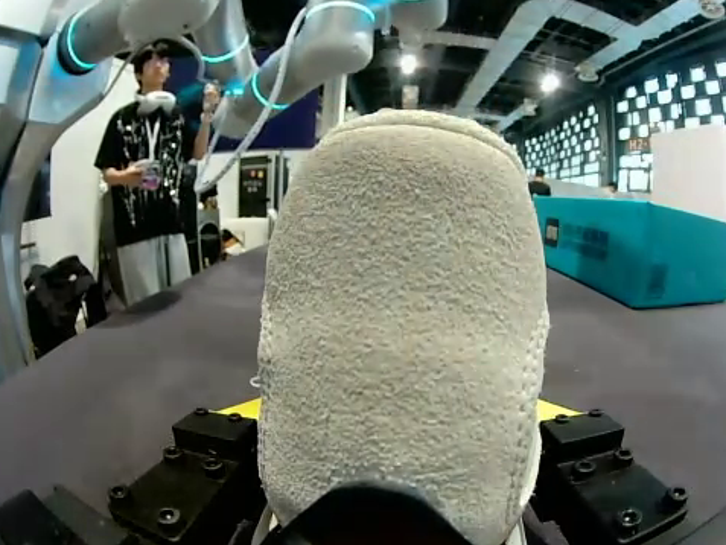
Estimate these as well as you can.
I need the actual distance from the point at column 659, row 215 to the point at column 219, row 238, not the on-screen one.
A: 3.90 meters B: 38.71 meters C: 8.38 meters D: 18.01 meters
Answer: A
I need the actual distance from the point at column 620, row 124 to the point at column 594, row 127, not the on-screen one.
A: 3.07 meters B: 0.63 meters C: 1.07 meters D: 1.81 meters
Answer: B
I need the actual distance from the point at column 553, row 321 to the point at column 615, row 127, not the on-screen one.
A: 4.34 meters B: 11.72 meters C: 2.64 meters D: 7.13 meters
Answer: D
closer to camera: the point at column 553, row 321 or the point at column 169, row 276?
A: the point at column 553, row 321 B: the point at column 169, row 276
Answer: A
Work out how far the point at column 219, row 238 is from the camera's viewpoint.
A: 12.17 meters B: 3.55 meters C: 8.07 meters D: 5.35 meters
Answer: B
